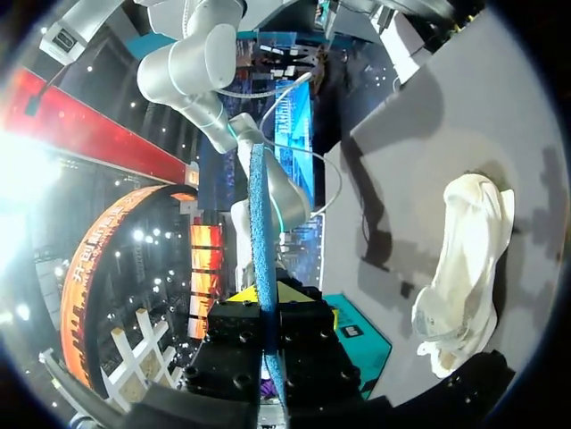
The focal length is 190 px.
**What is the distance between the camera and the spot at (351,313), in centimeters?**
50.4 cm

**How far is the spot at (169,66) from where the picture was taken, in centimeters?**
20.2 cm

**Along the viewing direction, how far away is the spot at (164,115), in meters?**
4.883 m

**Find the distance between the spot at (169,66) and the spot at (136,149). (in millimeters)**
5162 mm

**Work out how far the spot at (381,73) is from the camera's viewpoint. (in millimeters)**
1242 mm

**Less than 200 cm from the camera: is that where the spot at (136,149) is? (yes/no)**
no

